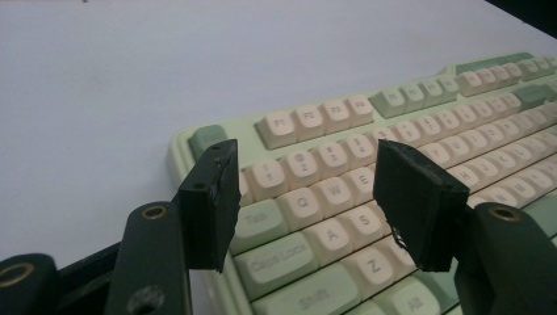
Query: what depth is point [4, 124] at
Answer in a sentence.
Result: The range from the camera to point [4, 124] is 17.3 cm.
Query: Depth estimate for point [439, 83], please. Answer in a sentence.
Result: Looking through the camera, point [439, 83] is about 21.0 cm away.
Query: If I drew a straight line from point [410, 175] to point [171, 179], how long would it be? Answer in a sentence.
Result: Taking depth into account, point [410, 175] and point [171, 179] are 13.2 cm apart.
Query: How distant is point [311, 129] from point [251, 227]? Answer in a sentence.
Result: Point [251, 227] and point [311, 129] sit about 6.7 cm from each other.
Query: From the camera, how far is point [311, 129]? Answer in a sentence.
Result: From the viewpoint of this photo, point [311, 129] is 15.9 cm away.
